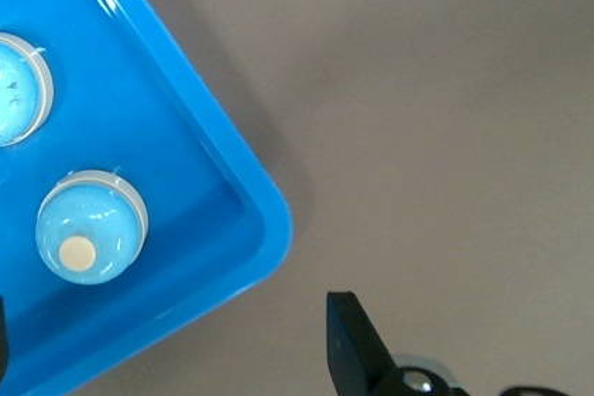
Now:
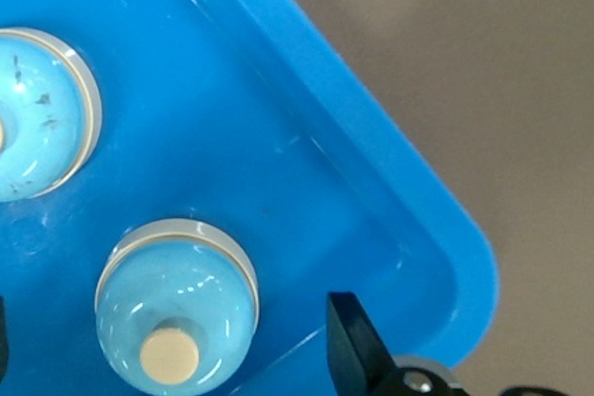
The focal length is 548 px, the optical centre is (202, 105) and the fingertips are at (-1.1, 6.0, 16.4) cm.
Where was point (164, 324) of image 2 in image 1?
[77, 234]
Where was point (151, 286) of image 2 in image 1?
[74, 210]
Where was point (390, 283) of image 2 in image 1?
[230, 231]
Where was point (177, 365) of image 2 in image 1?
[81, 260]
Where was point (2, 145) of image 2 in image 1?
out of view
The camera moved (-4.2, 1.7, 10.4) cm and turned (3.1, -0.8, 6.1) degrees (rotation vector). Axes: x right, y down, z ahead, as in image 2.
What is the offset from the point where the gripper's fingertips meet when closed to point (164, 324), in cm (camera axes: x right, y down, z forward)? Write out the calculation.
Same point in image 1: (77, 234)
Lens distortion: small
With the camera's turn undone = (77, 234) rotated by (-3.1, 0.8, -6.1) degrees = (99, 278)
Disparity in x = 99 - 164 = -65 px
Pixels from centre = 99 - 202 = -103 px
Depth = (focal length * move right - pixels from centre * move ahead) / disparity = (548 * (-4.2) - (-103) * 10.4) / (-65) = (-2301.6 - (-1071.2)) / (-65) = -1230.4 / (-65) = 18.9 cm
Right of the camera = (x - centre x) * depth / focal length = (164 - 202) * 18.9 / 548 = -1.3 cm
Down from the camera = (y - centre y) * depth / focal length = (324 - 105) * 18.9 / 548 = 7.6 cm
Offset = (right, down, depth) - fingertips = (-1.3, 7.6, 18.9) - (-1.1, 6.0, 16.4) = (-0.2, 1.6, 2.5) cm
Between the fingers? no
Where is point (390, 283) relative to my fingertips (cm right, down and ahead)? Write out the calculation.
Same point in image 1: (230, 231)
Lens distortion: small
With the camera's turn undone = (230, 231) rotated by (-3.1, 0.8, -6.1) degrees = (253, 259)
Disparity in x = 253 - 390 = -137 px
Pixels from centre = 253 - 202 = 51 px
Depth = (focal length * move right - pixels from centre * move ahead) / disparity = (548 * (-4.2) - 51 * 10.4) / (-137) = (-2301.6 - 530.4) / (-137) = -2832 / (-137) = 20.7 cm
Right of the camera = (x - centre x) * depth / focal length = (390 - 202) * 20.7 / 548 = 7.1 cm
Down from the camera = (y - centre y) * depth / focal length = (283 - 105) * 20.7 / 548 = 6.7 cm
Offset = (right, down, depth) - fingertips = (7.1, 6.7, 20.7) - (-1.1, 6.0, 16.4) = (8.2, 0.7, 4.3) cm
Between the fingers? no
